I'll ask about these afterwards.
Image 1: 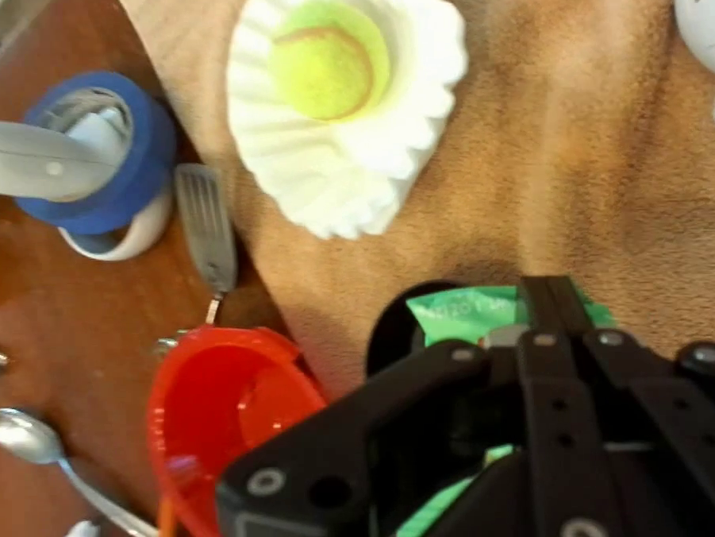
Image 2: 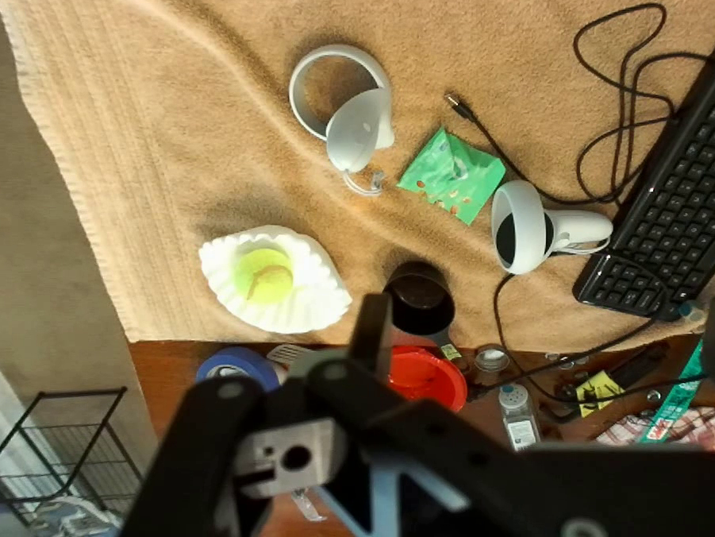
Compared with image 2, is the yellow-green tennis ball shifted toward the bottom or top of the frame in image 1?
top
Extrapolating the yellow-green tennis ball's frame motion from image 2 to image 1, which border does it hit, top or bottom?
top
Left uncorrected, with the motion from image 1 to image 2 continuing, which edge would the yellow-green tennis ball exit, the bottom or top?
bottom
